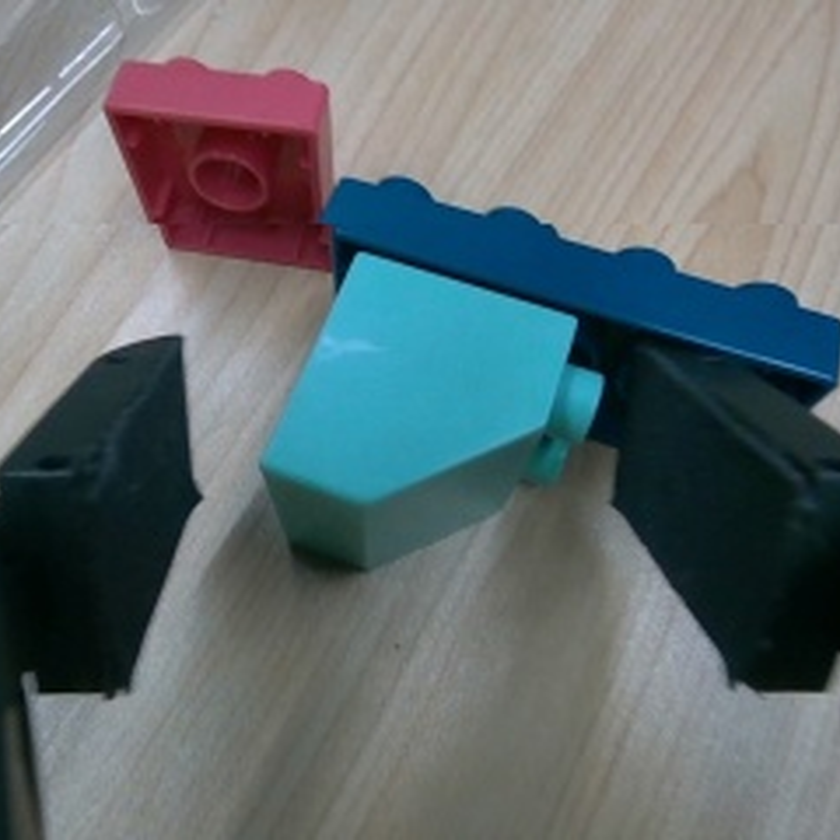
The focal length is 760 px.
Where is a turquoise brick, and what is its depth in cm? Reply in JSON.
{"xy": [439, 404], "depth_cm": 8.8}
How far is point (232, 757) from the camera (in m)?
0.101
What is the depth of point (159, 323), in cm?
12.9
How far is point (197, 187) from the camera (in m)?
0.118
